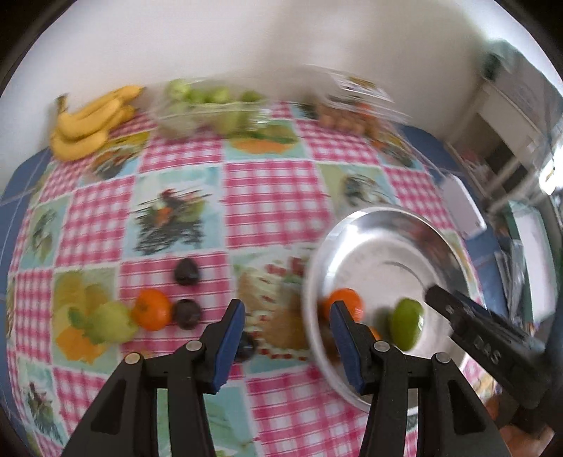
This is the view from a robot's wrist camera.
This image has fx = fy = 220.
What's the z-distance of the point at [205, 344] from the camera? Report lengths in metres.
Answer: 0.077 metres
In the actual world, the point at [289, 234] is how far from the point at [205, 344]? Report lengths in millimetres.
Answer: 163 millimetres
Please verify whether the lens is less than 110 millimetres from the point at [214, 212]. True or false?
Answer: false
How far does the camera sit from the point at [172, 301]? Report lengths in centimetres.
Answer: 17.6 centimetres
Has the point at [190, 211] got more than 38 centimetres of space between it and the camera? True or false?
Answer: false
